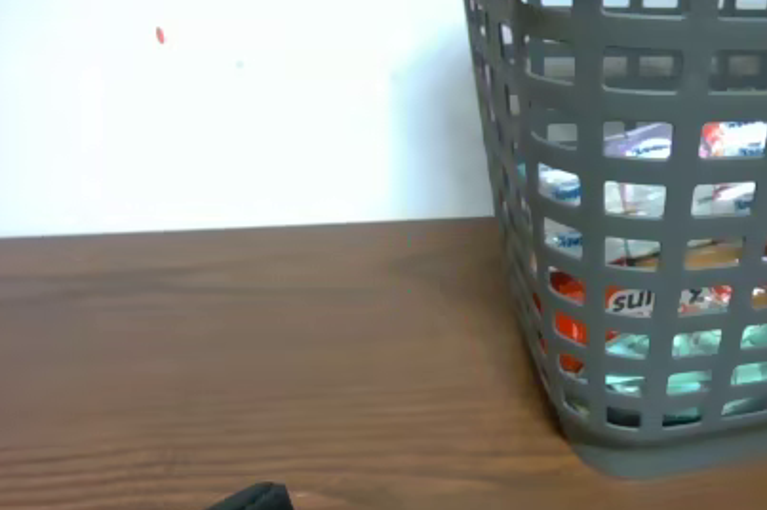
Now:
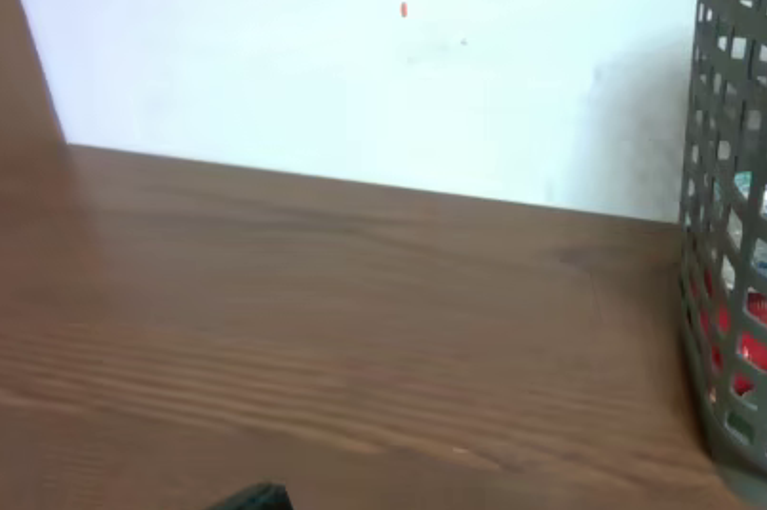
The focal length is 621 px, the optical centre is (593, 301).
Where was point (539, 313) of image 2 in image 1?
[374, 332]
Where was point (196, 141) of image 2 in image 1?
out of view
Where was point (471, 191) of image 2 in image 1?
[285, 220]
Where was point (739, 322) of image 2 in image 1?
[550, 302]
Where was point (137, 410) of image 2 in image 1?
out of view
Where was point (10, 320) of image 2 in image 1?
out of view
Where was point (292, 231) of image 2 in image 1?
[73, 300]
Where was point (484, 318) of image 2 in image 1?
[313, 351]
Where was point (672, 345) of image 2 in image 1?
[515, 337]
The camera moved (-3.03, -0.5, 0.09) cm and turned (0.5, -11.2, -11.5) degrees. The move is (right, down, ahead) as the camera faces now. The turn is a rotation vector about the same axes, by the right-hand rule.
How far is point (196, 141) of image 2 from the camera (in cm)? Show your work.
Match in image 1: out of view, so can't triangulate
Estimated depth ≈ 62.8 cm
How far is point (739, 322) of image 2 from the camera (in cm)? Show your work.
Match in image 1: (550, 302)
Lens distortion: small
Without the rotation = (550, 302) rotated by (-0.5, 11.2, 11.5) degrees = (671, 311)
Disparity in x = 671 - 739 = -68 px
Pixels from centre = 671 - 593 = 78 px
Depth = (focal length * move right - pixels from centre * move ahead) / disparity = (621 * (-3.03) - 78 * 0.09) / (-68) = (-1881.63 - 7.02) / (-68) = -1888.65 / (-68) = 27.8 cm
